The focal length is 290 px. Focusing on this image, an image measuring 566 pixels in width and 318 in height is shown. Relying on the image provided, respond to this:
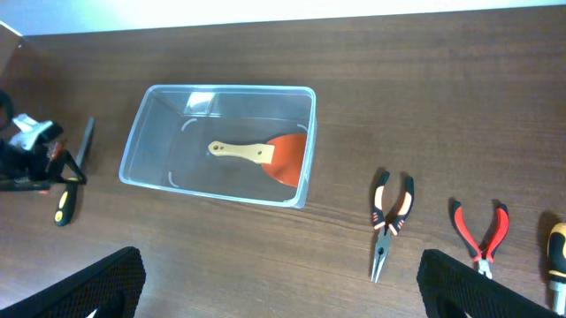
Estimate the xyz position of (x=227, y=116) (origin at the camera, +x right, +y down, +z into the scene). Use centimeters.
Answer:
(-10.6, -8.5, 58.0)

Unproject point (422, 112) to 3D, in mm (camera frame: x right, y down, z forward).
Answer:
(240, -77, 483)

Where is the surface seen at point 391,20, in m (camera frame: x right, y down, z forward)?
(0.217, -0.269, 0.557)

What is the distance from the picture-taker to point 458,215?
409 mm

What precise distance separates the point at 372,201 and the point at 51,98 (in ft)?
2.751

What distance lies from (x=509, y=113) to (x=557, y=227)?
178mm

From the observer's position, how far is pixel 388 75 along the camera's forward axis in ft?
1.709

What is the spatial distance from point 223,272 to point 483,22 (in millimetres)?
632

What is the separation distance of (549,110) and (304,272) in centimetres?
45.0

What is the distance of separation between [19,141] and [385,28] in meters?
0.700

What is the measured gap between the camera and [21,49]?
2.832 ft

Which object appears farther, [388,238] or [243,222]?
[243,222]

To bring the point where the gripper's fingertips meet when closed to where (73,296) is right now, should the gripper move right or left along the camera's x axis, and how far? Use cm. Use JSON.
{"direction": "left", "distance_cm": 4.7}

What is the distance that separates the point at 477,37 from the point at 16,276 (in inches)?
39.69

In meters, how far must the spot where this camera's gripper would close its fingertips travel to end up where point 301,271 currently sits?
0.385

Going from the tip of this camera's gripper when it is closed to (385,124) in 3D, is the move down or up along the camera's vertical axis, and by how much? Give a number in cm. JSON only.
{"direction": "up", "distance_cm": 9.2}

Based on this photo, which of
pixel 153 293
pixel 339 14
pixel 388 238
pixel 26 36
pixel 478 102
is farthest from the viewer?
pixel 26 36

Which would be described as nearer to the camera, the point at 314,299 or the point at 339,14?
the point at 314,299

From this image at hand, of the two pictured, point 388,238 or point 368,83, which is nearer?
point 388,238

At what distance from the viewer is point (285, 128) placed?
0.539 metres

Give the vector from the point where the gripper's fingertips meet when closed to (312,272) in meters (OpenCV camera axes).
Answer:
(0.050, 0.143, 0.351)

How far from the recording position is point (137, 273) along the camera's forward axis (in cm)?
9.2

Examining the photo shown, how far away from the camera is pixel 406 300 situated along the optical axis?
0.401 meters

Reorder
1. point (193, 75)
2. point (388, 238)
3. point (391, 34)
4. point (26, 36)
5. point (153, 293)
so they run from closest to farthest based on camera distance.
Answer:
point (388, 238), point (153, 293), point (391, 34), point (193, 75), point (26, 36)

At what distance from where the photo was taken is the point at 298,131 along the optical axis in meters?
0.530

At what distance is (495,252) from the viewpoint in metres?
0.393

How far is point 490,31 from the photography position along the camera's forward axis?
1.635 feet
